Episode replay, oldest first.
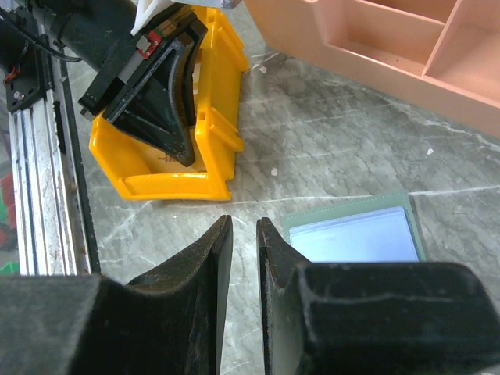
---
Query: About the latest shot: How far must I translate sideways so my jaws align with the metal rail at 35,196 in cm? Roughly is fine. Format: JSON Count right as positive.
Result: {"right_cm": -29}
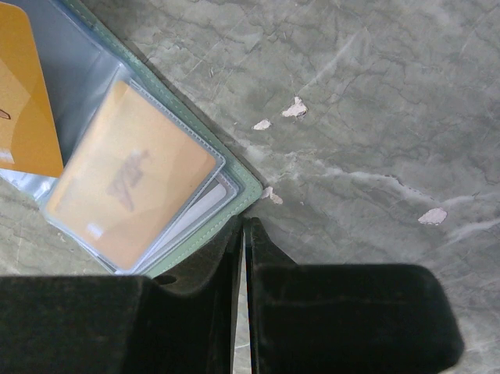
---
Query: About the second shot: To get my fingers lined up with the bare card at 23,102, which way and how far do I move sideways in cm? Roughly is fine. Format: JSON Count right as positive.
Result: {"right_cm": -9}
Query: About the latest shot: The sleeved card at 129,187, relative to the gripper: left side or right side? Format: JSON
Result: {"estimate": "left"}
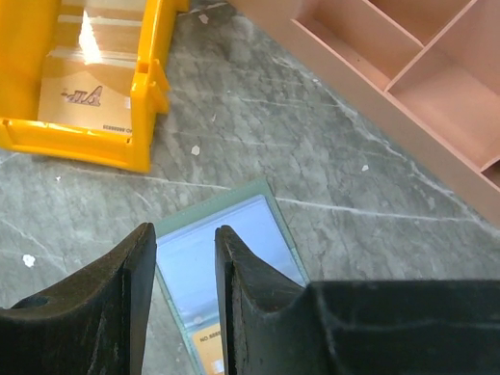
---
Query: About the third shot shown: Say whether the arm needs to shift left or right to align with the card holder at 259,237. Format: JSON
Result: {"estimate": "right"}
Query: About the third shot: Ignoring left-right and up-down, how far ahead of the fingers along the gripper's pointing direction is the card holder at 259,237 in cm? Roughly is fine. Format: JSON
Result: {"estimate_cm": 7}
